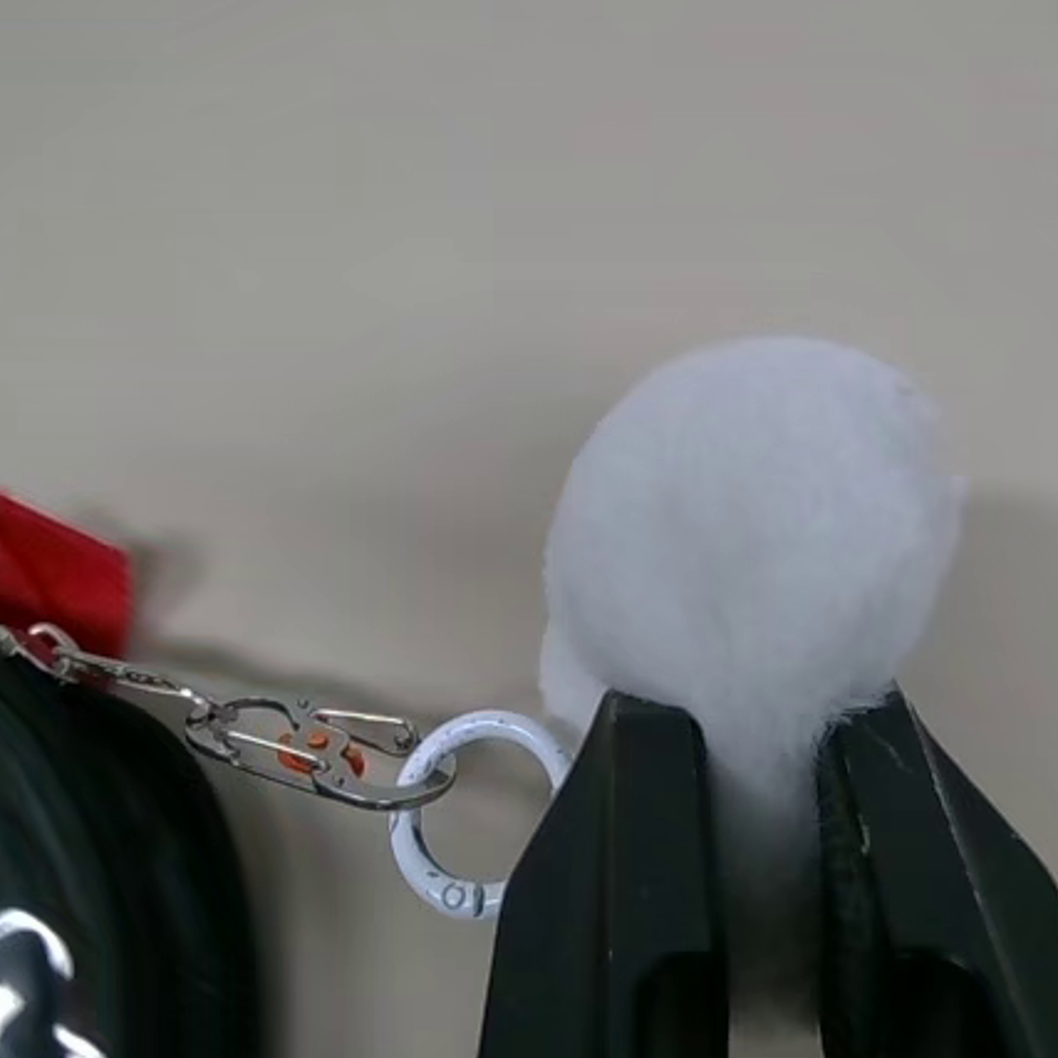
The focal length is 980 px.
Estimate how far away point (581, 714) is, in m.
0.090
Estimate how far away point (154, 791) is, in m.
0.127
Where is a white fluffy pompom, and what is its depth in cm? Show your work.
Location: (759, 519)
Endpoints: (547, 597), (875, 702)
Span in the image = sqrt((875 - 547)^2 + (702 - 597)^2) = 344 px
Real span: about 3.1 cm
Depth = focal length * real span / span in the image = 980 * 3.1 / 344 = 8.8 cm
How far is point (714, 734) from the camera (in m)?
0.076
